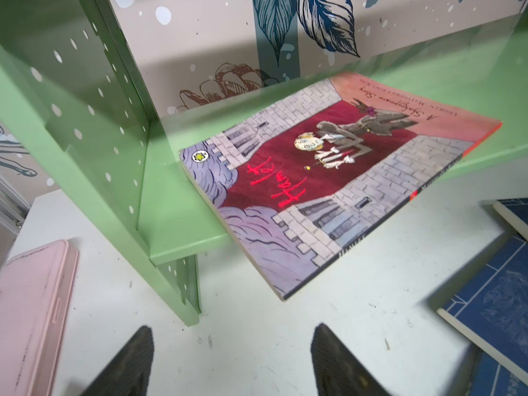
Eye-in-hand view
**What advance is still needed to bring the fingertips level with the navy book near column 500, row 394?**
2.4 centimetres

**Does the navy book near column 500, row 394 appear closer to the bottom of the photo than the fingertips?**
Yes

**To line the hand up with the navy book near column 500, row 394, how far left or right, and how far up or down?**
Right: 18.4 centimetres; down: 9.4 centimetres

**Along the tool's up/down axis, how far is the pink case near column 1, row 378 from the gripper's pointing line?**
Down: 14.5 centimetres

